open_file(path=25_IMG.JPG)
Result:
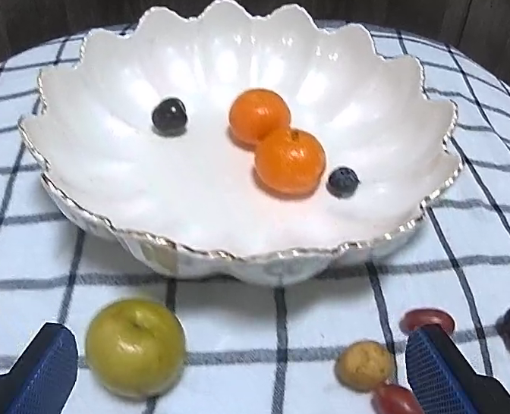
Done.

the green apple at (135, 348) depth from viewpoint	19.2 centimeters.
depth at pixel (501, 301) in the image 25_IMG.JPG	26.4 centimeters.
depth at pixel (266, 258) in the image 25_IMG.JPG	19.6 centimeters.
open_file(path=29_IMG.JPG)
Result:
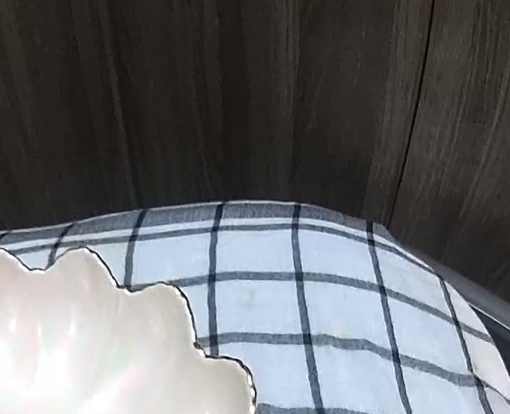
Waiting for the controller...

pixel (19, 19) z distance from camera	44.5 centimeters.
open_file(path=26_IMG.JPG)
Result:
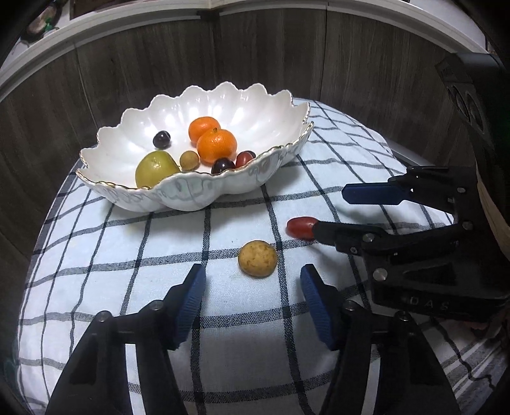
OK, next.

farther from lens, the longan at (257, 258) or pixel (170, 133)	Pixel (170, 133).
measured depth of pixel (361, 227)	10.5 centimeters.
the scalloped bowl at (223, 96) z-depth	28.6 centimeters.
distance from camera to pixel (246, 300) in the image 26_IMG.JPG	12.8 centimeters.
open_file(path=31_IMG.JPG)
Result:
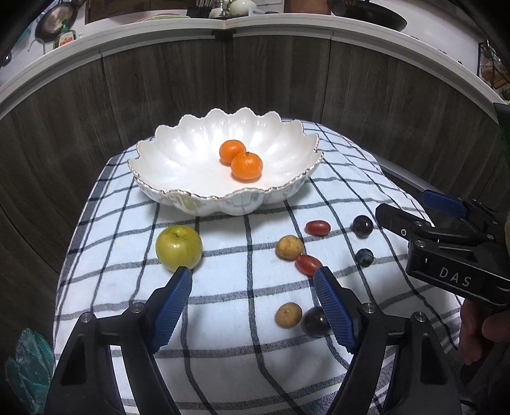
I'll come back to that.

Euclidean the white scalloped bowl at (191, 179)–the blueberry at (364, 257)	26.5 centimeters.
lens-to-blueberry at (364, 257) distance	18.9 centimeters.
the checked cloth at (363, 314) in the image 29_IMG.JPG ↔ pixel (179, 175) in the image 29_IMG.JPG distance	36.1 centimeters.
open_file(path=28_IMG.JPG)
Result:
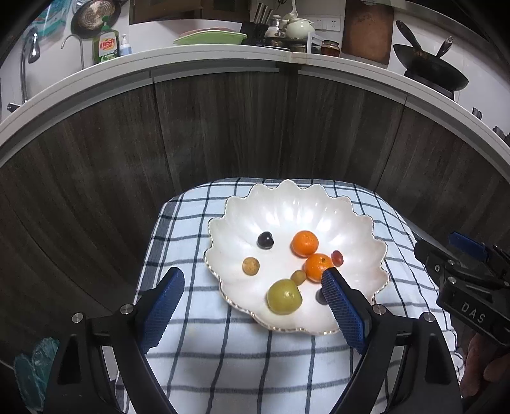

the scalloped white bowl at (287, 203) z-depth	37.5 centimeters.
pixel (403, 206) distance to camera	45.9 centimeters.
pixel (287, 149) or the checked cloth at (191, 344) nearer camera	The checked cloth at (191, 344).
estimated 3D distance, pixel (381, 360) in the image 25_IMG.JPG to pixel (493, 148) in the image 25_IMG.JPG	24.8 centimeters.
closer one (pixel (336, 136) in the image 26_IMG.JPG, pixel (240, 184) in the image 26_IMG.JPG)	Pixel (240, 184) in the image 26_IMG.JPG.
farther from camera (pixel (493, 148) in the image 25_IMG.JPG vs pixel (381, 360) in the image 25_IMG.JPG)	Pixel (493, 148) in the image 25_IMG.JPG.
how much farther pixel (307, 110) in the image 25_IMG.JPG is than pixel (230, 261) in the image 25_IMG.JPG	17.6 centimeters.
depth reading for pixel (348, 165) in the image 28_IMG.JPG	55.0 centimeters.
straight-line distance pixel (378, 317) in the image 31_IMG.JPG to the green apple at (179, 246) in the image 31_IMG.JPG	16.1 centimeters.
